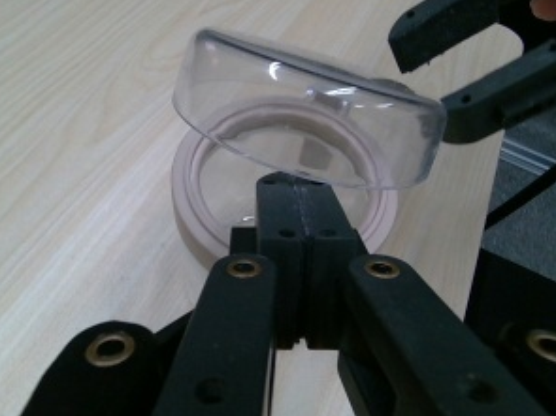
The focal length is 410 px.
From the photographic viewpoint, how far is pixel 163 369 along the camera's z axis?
0.205ft

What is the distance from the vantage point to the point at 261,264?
7.7 cm

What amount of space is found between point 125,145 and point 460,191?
221 mm

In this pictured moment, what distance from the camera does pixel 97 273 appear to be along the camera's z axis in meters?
0.21

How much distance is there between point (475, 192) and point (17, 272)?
27.8 centimetres

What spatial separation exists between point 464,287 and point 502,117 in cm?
13.0

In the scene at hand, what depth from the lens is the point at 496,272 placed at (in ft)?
1.15

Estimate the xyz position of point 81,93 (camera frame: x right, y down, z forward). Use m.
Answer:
(-0.137, -0.080, 0.279)

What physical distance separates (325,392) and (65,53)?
0.29 metres

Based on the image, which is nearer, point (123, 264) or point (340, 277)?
point (340, 277)

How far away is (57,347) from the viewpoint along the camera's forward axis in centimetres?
19.0

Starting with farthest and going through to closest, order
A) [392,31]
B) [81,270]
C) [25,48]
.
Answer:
[25,48]
[81,270]
[392,31]

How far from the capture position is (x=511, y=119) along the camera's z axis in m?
0.14

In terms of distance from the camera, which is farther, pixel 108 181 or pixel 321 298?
pixel 108 181

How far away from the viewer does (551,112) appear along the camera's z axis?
1.34m

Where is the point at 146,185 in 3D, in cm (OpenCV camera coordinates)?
(-8.0, -1.4, 24.5)

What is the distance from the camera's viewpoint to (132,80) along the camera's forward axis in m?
0.29

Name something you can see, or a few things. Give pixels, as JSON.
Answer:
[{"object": "pink collar", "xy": [193, 181]}, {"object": "raised lid", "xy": [306, 123]}]
